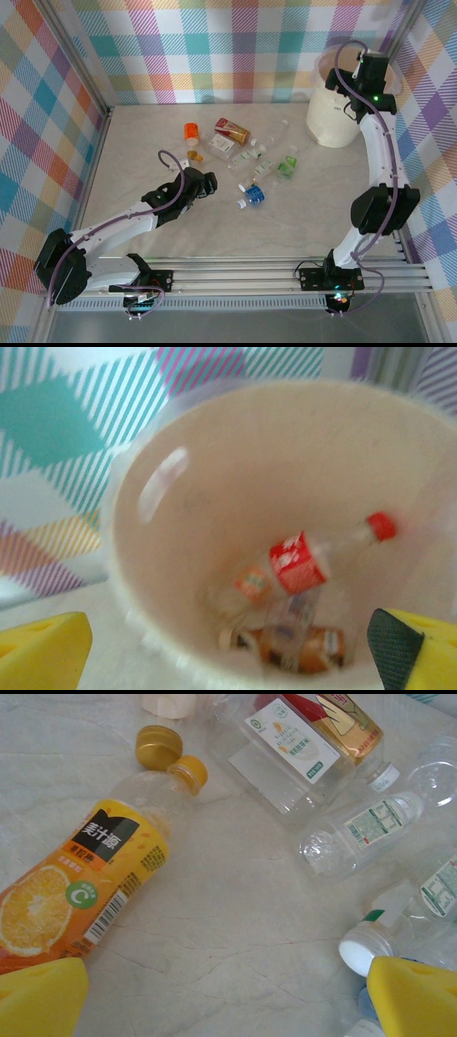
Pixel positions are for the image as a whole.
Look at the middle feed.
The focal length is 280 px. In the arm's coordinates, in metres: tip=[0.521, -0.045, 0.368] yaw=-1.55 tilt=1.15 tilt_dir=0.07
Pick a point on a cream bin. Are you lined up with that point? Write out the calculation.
Cream bin: at (178, 490)
Going straight down, the gripper lands at: (246, 671)
Error right in the picture ≈ -0.064 m
Error up in the picture ≈ 0.179 m
Picture right, in the arm's axes = (cos(yaw), sin(yaw)) = (cos(-1.55), sin(-1.55)) = (0.021, -1.000)
Picture up, in the arm's axes = (-sin(yaw), cos(yaw)) = (1.000, 0.021)
Move = error right * picture right + error up * picture up = -0.064 * (0.021, -1.000) + 0.179 * (1.000, 0.021) = (0.178, 0.068) m
Target = tip + move = (0.521, -0.045) + (0.178, 0.068) = (0.699, 0.023) m
Distance to move = sqrt(0.178^2 + 0.068^2) = 0.191 m
Lined up (within 0.02 m)? 0.191 >= 0.02, so no
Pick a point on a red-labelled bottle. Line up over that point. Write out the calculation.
Red-labelled bottle: at (299, 561)
Going straight down, the gripper lands at: (246, 671)
Error right in the picture ≈ 0.055 m
Error up in the picture ≈ 0.122 m
Picture right, in the arm's axes = (cos(yaw), sin(yaw)) = (cos(-1.55), sin(-1.55)) = (0.021, -1.000)
Picture up, in the arm's axes = (-sin(yaw), cos(yaw)) = (1.000, 0.021)
Move = error right * picture right + error up * picture up = 0.055 * (0.021, -1.000) + 0.122 * (1.000, 0.021) = (0.123, -0.052) m
Target = tip + move = (0.521, -0.045) + (0.123, -0.052) = (0.644, -0.097) m
Distance to move = sqrt(0.123^2 + (-0.052)^2) = 0.134 m
Lined up before the move (within 0.02 m)? 0.134 >= 0.02, so no
